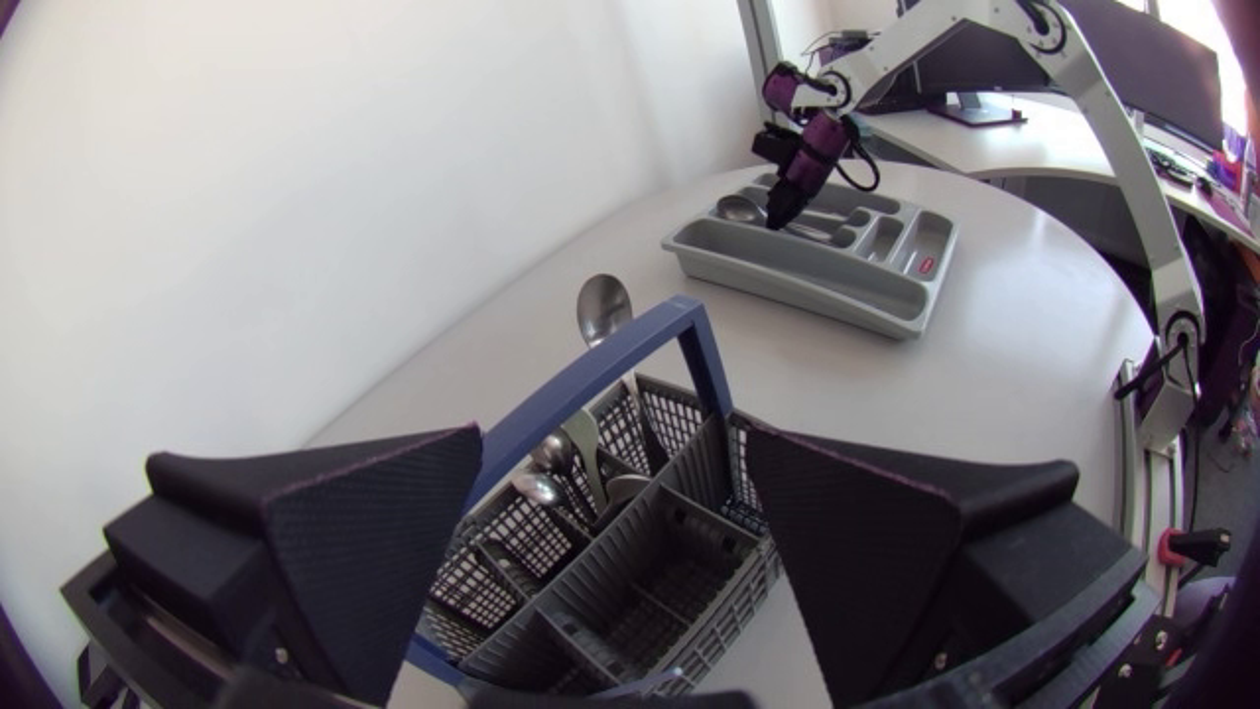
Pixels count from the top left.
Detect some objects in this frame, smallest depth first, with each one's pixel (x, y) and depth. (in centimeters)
1. gray dishwasher cutlery basket: [524, 595], 20.5 cm
2. metal spoon: [627, 487], 25.2 cm
3. metal spoon: [542, 489], 25.2 cm
4. metal spoon: [554, 455], 27.7 cm
5. metal spoon: [603, 304], 30.2 cm
6. gray cutlery tray: [882, 266], 44.9 cm
7. metal spoon: [743, 209], 64.1 cm

